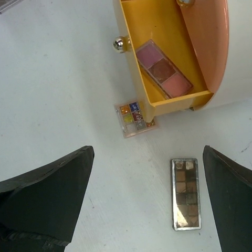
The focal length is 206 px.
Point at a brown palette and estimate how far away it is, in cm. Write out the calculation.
Pixel: (186, 193)
Endpoints: (183, 158), (187, 230)
Size in pixels = sqrt((187 - 183)^2 + (230 - 158)^2) = 72 px
Real size ≈ 13.0 cm
Depth = focal length * real size / size in pixels = 206 * 13.0 / 72 = 37.2 cm
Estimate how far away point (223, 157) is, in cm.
12.0
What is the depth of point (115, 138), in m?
0.40
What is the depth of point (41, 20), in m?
0.43
